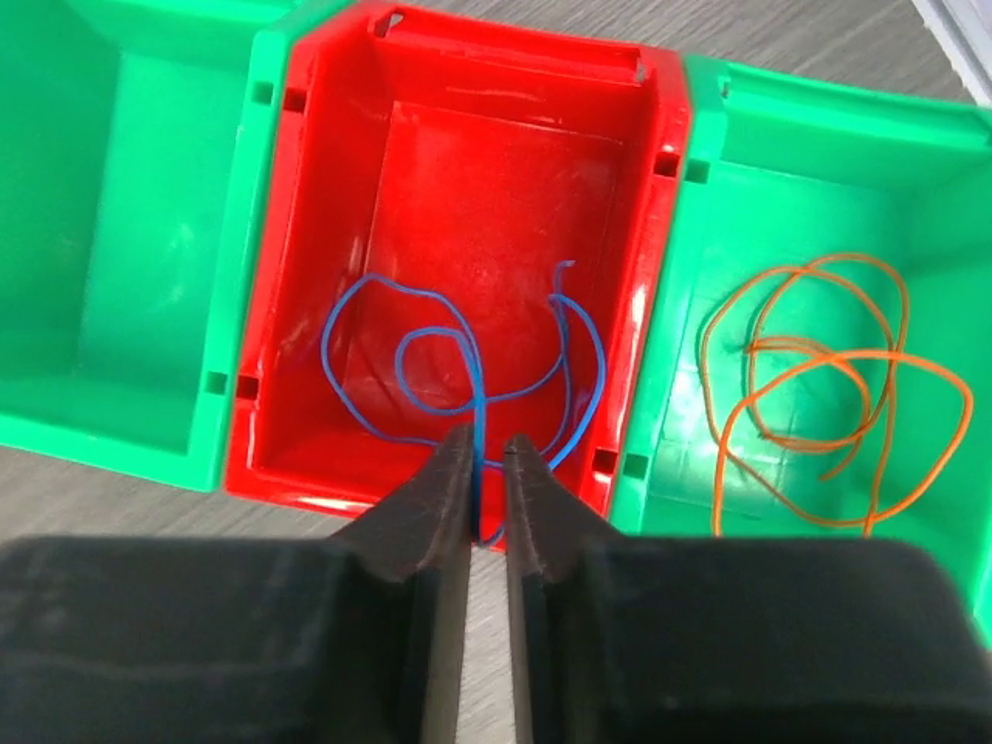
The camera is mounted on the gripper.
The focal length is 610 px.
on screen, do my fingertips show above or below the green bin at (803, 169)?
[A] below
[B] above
A

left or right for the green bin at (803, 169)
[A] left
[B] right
B

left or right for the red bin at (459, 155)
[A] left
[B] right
A

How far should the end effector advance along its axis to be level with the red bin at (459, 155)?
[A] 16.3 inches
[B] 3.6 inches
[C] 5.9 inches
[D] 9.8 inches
C

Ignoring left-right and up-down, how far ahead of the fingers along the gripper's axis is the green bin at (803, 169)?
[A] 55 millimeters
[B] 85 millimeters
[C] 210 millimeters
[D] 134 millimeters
D

